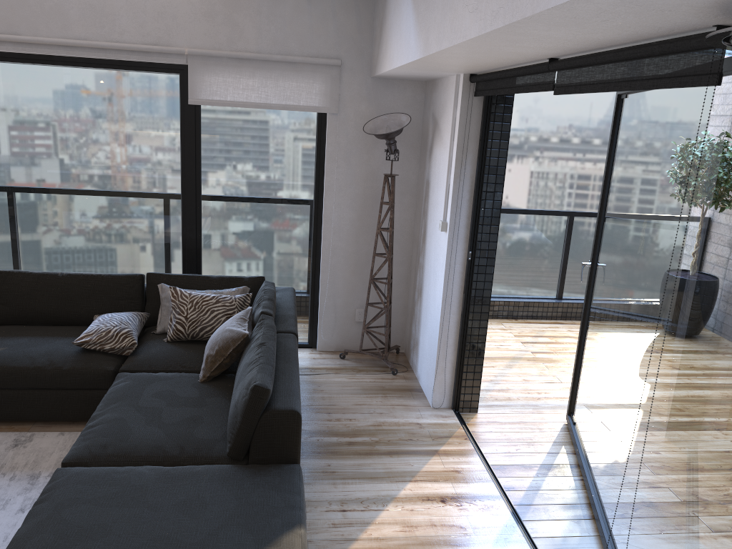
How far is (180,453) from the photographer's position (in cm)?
270

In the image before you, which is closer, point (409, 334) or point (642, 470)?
point (642, 470)

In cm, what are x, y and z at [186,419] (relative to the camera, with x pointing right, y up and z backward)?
(-83, -63, -295)

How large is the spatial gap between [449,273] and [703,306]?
1.93 metres

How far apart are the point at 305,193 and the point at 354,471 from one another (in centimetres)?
219

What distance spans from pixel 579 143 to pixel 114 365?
39.4 metres

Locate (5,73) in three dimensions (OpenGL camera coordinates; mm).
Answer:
(-2411, 1406, -4238)

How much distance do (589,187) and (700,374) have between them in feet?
132

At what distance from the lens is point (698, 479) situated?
1.91 metres

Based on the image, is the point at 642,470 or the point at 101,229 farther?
the point at 101,229

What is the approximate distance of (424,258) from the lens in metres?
4.41

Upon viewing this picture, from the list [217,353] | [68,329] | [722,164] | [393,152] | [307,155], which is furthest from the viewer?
[307,155]

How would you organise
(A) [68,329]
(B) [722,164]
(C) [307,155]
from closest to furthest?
(B) [722,164]
(A) [68,329]
(C) [307,155]

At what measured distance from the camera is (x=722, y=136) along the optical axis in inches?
79.0

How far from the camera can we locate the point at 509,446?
12.2 feet

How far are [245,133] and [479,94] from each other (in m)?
1.81

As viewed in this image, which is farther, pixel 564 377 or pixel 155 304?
pixel 564 377

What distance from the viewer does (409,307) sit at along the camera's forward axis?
484 cm

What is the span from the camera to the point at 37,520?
2.21 meters

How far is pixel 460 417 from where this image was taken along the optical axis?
13.2ft

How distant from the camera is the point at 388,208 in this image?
174 inches

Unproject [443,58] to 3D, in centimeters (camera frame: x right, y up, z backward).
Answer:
(34, 99, -279)

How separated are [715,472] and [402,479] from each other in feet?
5.66
